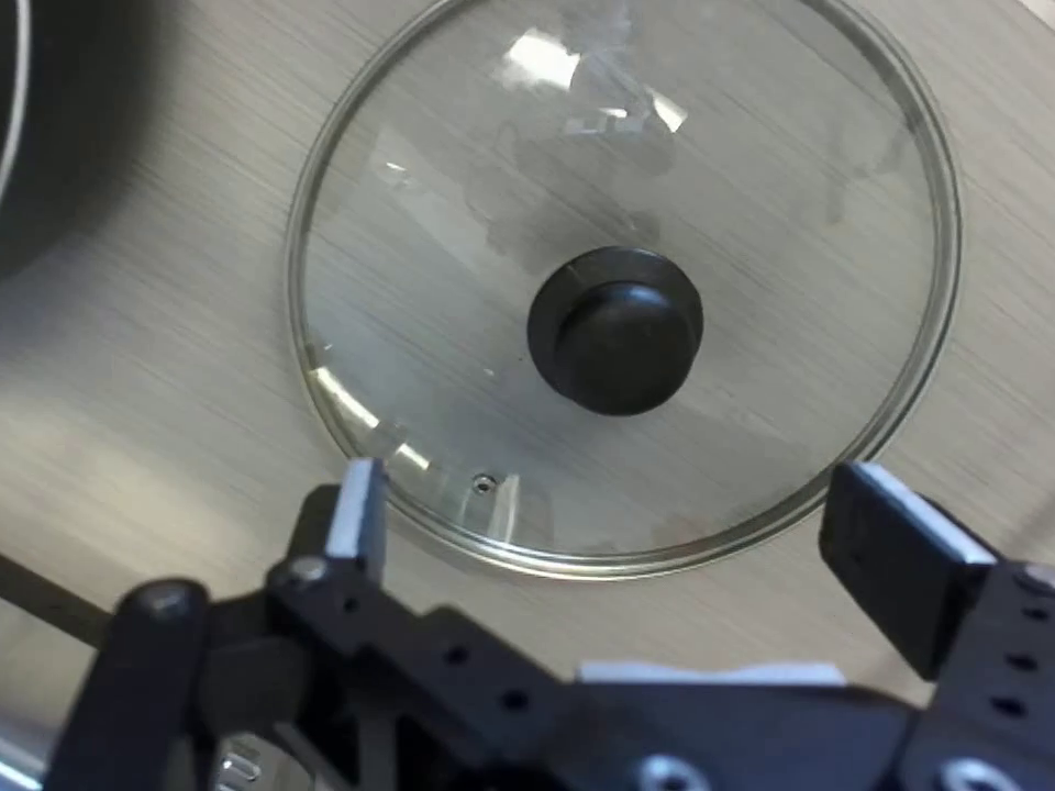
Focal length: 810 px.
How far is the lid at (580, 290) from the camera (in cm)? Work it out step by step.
Real span ≈ 25.2 cm
Endpoints: (286, 290), (956, 290)
Span in the image = 956 - 286 = 670 px
Depth = focal length · real span / span in the image = 810 · 25.2 / 670 = 30.5 cm
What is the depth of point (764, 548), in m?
0.352
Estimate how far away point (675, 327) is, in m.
0.254
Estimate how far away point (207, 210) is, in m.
0.309
